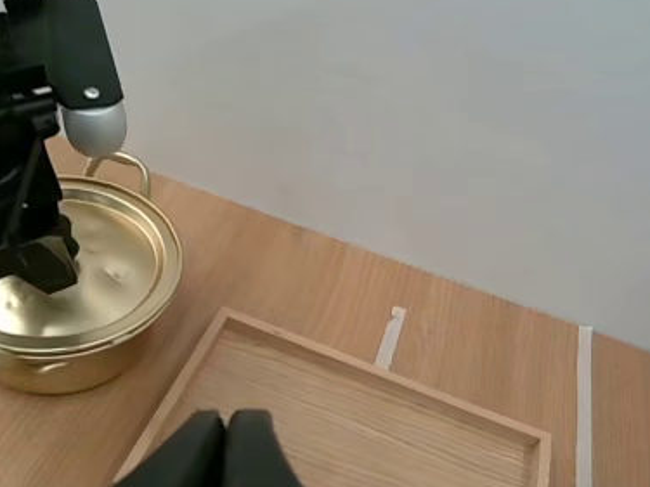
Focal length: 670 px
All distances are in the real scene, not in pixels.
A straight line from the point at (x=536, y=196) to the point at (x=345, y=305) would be 17.7 centimetres long.
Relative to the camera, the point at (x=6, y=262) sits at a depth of 32.4 centimetres.
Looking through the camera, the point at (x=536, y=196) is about 53.8 centimetres away.
